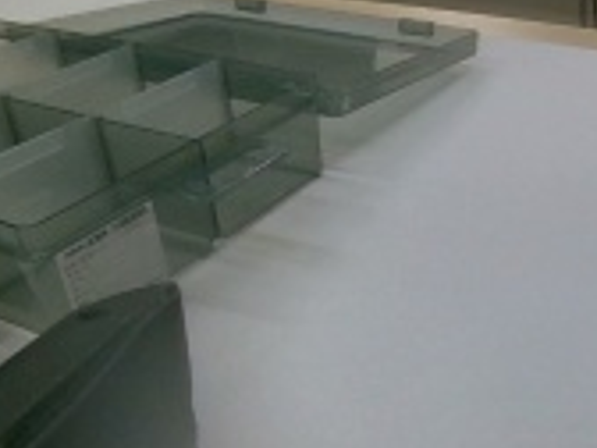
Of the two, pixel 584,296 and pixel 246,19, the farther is pixel 246,19.
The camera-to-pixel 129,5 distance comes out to 0.568 m.
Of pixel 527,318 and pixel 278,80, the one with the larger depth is pixel 278,80.
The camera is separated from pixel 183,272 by 0.272 m.
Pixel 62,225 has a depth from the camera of 0.227 m.
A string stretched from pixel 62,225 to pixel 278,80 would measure 0.117 m.
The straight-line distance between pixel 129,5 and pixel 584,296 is 0.428 m.
